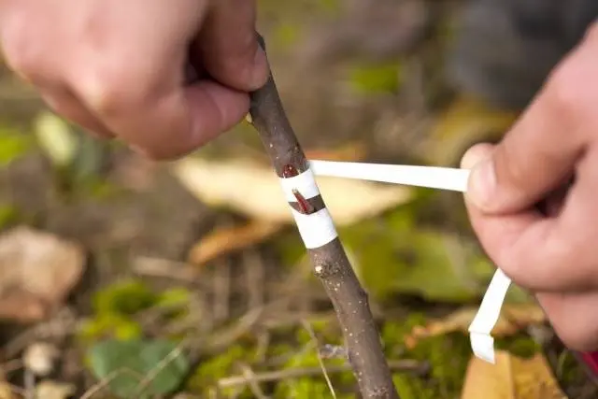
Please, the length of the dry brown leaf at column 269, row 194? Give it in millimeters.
116
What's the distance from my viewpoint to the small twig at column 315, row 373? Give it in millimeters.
454
